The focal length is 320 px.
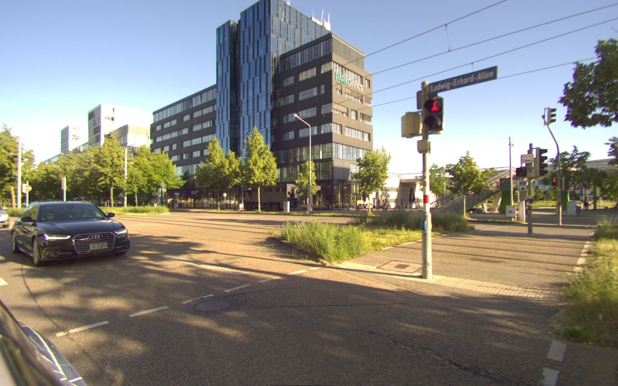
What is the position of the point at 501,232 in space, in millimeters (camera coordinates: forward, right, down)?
(14532, 8936, 1800)

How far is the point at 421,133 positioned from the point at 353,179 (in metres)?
26.5

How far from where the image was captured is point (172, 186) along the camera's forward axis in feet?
203

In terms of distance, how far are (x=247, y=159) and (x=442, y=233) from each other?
113ft

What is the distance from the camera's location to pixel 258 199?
4363cm

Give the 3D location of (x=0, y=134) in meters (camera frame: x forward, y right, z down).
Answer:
(39.49, -37.39, -6.82)

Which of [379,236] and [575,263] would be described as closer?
[575,263]

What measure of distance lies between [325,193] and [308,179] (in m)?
24.4

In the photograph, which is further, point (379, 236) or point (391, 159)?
point (391, 159)

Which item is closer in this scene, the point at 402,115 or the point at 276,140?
the point at 402,115

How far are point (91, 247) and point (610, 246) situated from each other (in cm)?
1373

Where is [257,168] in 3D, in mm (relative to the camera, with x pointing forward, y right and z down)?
(41525, -6017, -3001)

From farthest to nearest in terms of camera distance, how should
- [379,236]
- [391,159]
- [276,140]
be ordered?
[391,159], [276,140], [379,236]

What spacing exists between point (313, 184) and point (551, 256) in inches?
1203

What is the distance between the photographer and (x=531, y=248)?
8732 millimetres

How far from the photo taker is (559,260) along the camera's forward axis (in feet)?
22.9

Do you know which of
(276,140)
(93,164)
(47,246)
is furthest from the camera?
(276,140)

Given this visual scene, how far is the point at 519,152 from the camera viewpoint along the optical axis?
1294 centimetres

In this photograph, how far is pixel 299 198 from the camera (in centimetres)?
3706

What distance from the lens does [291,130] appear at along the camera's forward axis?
57.8m

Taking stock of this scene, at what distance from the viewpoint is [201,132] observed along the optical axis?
78.9 metres

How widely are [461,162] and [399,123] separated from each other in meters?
23.4

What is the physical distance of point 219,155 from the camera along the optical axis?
4954 centimetres
